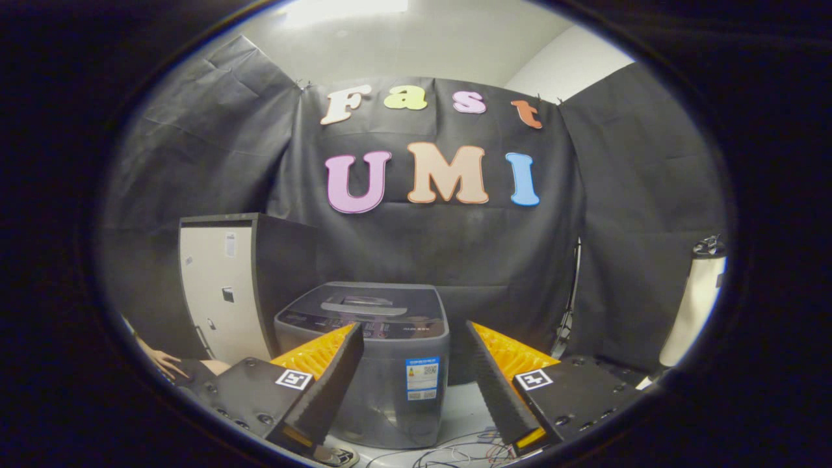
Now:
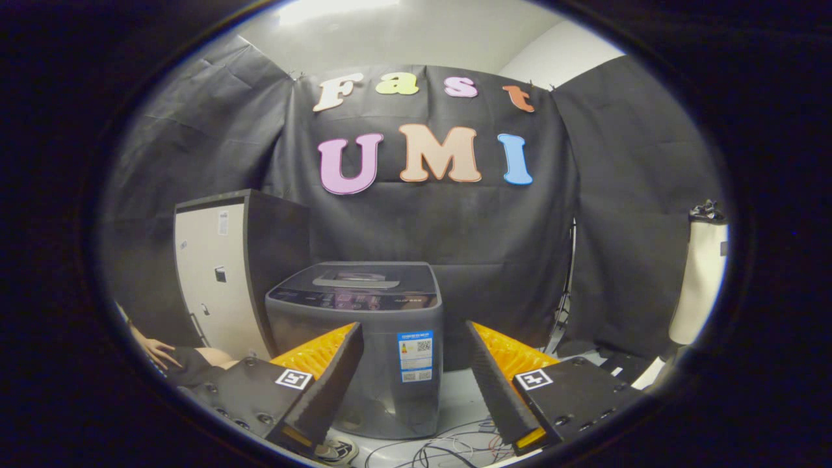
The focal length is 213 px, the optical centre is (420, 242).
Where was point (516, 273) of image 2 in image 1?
[520, 293]
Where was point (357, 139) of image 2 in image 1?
[365, 156]
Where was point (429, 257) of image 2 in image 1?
[435, 278]
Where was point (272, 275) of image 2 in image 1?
[280, 296]
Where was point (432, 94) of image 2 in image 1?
[441, 110]
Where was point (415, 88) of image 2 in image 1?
[423, 103]
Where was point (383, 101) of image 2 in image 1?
[391, 116]
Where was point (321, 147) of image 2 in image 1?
[328, 163]
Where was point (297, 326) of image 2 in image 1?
hidden
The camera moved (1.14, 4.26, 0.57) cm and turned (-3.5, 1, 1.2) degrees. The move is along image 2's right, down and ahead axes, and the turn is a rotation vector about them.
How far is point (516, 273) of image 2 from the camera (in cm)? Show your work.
Match in image 1: (520, 293)
Lens distortion: too large to triangulate
Depth ≈ 87.0 cm
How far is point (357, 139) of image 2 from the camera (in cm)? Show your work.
Match in image 1: (365, 156)
Lens distortion: too large to triangulate
Depth ≈ 78.6 cm
